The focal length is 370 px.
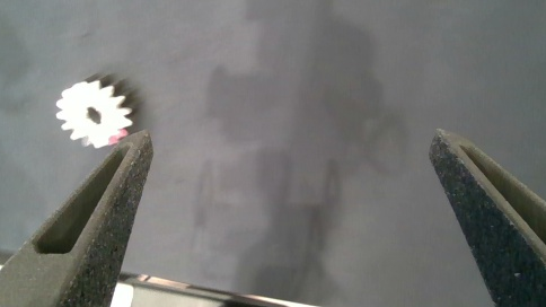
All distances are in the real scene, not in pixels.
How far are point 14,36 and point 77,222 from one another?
0.256m

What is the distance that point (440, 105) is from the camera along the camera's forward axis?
282 mm

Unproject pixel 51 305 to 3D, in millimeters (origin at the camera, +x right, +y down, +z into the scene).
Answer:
(-40, 28, 64)

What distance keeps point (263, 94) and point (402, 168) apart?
0.130 metres

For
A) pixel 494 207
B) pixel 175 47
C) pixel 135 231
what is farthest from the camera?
pixel 135 231

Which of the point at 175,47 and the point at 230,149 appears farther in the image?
the point at 230,149

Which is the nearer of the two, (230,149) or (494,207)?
(494,207)

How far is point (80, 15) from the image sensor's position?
0.259m

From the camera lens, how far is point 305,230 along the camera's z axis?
1.105ft

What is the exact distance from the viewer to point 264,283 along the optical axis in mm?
366

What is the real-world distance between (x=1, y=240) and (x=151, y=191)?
17.5cm

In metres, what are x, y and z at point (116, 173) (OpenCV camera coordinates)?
(-0.043, 0.005, 0.100)

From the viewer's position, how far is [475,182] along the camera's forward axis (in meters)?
0.100

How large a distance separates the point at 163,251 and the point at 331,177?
0.582ft

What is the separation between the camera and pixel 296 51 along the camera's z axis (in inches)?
10.54

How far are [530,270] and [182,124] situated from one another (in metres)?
0.255

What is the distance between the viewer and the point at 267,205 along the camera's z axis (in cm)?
32.6

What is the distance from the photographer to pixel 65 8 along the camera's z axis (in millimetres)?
257

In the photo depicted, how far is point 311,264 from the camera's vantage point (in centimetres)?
35.3

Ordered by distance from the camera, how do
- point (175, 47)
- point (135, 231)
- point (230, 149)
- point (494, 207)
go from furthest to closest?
point (135, 231), point (230, 149), point (175, 47), point (494, 207)

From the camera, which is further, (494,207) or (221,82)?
(221,82)

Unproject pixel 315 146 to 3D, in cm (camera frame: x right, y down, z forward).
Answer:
(3.4, -0.6, 30.0)

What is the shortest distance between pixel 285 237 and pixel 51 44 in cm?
25.1
